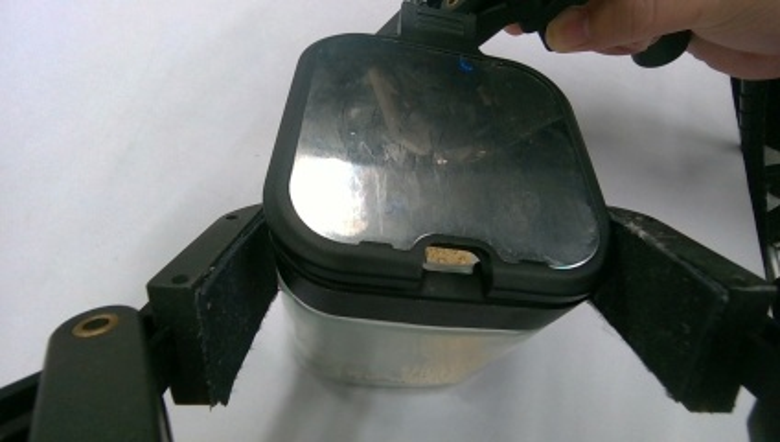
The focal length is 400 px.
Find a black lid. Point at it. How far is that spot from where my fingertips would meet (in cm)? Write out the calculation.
Where the fingertips would meet: at (425, 228), depth ≈ 11.2 cm
Black lid: at (429, 151), depth ≈ 8.2 cm
Ahead = object depth - fingertip depth = 8.2 - 11.2 = -3.0 cm
Right of the fingertips ≈ -0.2 cm
Down from the fingertips ≈ -1.6 cm
Straight-line distance = √(ahead² + right² + down²) = √((-3.0)² + (-0.2)² + (-1.6)²) = 3.4 cm
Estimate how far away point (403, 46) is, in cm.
9.8
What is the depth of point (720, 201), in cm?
22.5
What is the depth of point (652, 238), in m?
0.078
